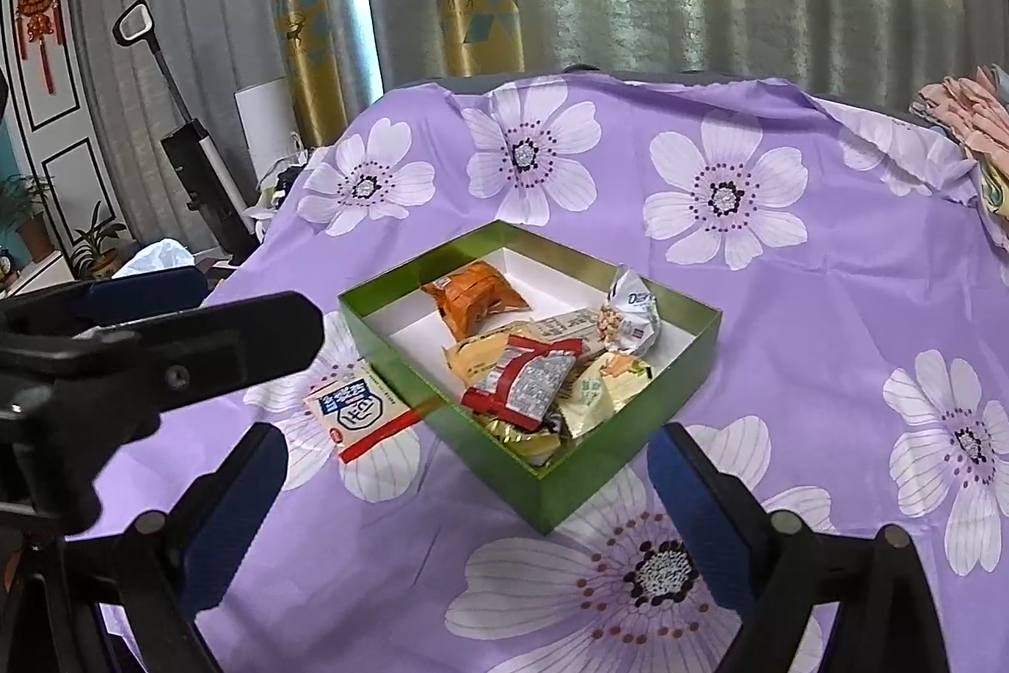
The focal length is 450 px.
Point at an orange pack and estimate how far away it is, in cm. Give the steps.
Pixel: (473, 298)
Edge pixels: (440, 315), (508, 281)
Apparent size = sqrt((508 - 440)^2 + (315 - 281)^2) = 76 px
Actual size ≈ 7.3 cm
Distance from the camera = focal length * actual size / apparent size = 450 * 7.3 / 76 = 43.2 cm
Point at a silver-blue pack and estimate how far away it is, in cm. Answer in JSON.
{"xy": [633, 307], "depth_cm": 35.2}
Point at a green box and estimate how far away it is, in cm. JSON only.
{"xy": [599, 474], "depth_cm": 26.4}
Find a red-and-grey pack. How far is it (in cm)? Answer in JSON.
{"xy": [527, 381], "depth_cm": 28.7}
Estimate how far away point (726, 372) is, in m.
0.339
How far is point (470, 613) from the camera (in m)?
0.215
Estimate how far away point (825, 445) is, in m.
0.253
